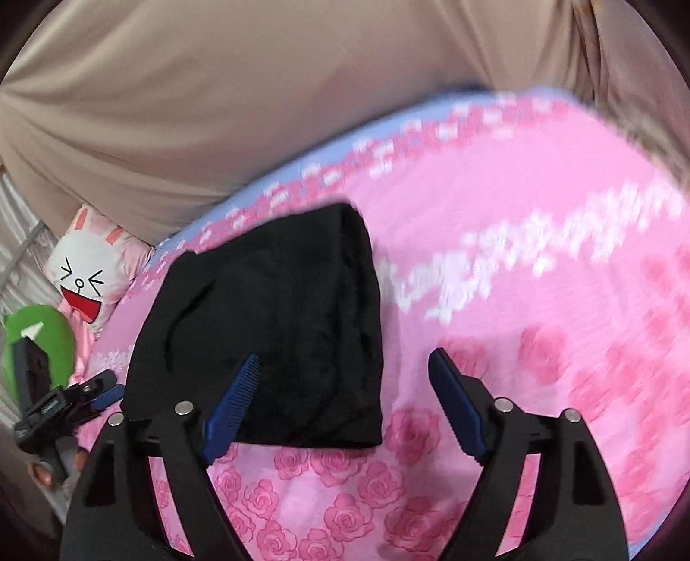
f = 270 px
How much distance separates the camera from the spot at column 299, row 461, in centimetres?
About 16.0 centimetres

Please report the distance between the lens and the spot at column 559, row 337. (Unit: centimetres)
About 13.5 centimetres

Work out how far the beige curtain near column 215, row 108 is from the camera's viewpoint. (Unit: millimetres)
About 355 millimetres

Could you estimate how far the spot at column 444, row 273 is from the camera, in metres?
About 0.209 metres

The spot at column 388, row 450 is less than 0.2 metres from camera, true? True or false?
True

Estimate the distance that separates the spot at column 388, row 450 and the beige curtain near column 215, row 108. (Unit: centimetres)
About 52.9 centimetres

